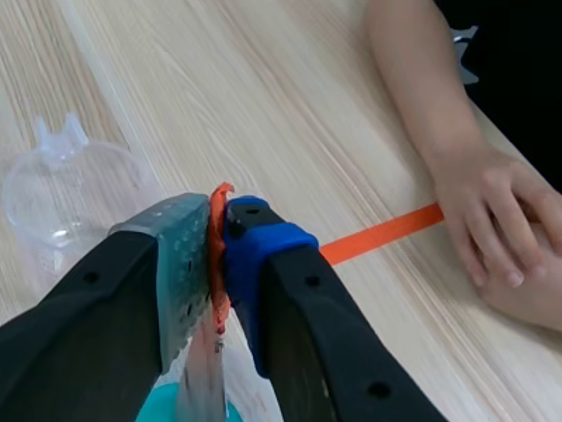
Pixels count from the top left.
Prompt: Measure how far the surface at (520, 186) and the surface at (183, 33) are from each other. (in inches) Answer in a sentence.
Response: The surface at (520, 186) and the surface at (183, 33) are 14.6 in apart.

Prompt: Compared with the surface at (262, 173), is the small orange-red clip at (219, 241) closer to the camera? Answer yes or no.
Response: yes

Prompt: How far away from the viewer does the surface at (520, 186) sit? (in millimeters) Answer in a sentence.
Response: The camera is separated from the surface at (520, 186) by 445 mm.

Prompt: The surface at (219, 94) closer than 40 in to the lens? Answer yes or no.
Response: yes

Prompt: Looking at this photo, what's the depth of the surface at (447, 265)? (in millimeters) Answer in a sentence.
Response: From the lens, the surface at (447, 265) is about 491 mm away.

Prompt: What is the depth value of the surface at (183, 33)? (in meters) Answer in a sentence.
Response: In camera coordinates, the surface at (183, 33) has a depth of 0.587 m.

